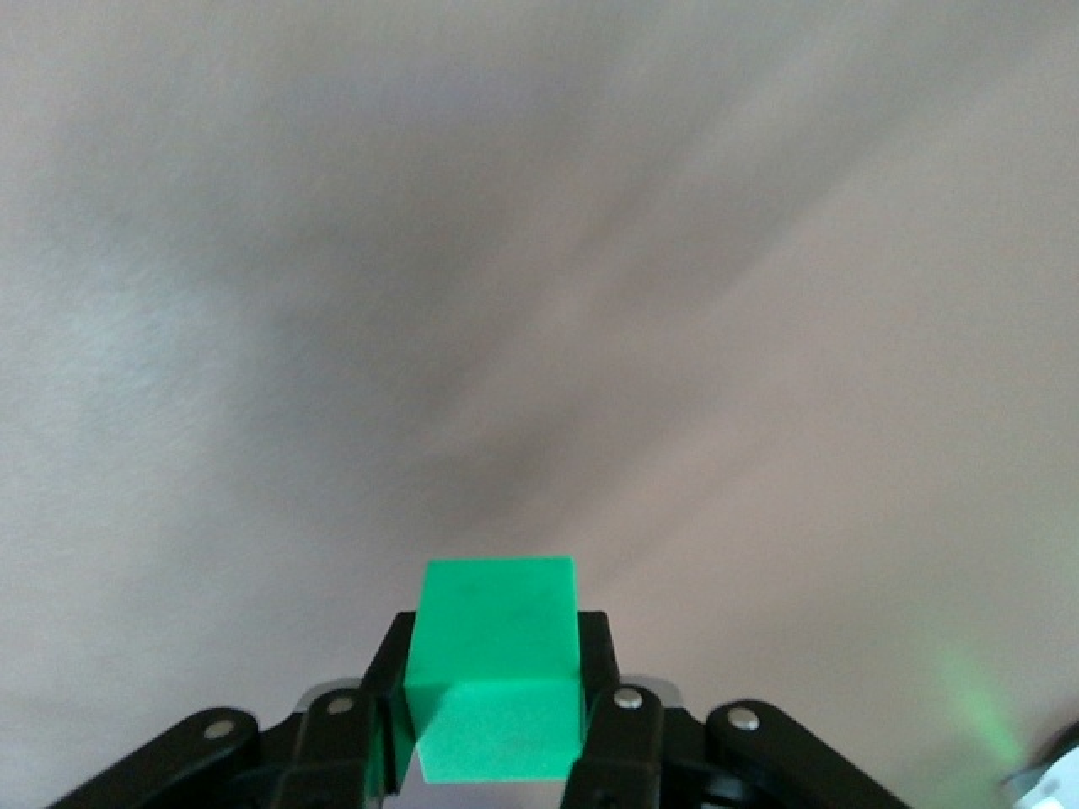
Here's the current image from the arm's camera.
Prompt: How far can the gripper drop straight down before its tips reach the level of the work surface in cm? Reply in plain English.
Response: The tool tip's height over the work surface is 9.7 centimeters.

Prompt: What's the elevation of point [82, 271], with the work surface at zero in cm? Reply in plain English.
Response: Measured up from the work surface, point [82, 271] is at 0.0 centimeters.

